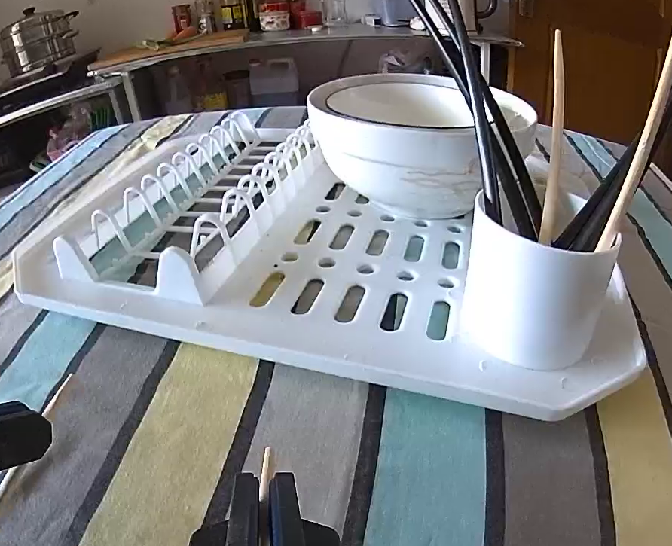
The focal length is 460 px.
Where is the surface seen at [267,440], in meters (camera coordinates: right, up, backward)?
(-0.027, -0.067, -0.176)

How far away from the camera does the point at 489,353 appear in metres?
0.201

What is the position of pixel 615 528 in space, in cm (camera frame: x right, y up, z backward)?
(11.6, -9.0, -13.9)

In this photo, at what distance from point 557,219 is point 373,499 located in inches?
6.03

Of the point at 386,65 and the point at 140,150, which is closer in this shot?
the point at 140,150

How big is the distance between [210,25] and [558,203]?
5.086 ft

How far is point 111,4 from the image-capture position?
1.331 metres

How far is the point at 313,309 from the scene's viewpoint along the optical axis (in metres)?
0.231

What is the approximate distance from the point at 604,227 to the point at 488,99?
3.17 inches

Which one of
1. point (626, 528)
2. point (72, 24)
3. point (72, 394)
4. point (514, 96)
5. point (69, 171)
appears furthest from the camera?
point (72, 24)

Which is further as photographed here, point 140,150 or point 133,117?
point 133,117

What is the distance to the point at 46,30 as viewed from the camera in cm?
109.4

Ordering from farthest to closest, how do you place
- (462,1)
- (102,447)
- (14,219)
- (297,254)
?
(462,1) → (14,219) → (297,254) → (102,447)

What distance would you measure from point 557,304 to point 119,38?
173.3cm

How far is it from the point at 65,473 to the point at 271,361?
4.23 inches

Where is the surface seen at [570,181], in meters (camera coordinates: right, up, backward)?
(0.197, 0.084, -0.351)

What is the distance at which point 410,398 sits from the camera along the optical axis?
0.192 meters

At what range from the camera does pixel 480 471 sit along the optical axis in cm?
16.3

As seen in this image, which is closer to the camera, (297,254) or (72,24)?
(297,254)

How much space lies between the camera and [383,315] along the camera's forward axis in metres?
0.228

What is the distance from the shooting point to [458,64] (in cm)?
20.8

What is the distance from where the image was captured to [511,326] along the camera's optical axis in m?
0.188

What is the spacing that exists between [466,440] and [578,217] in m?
0.113
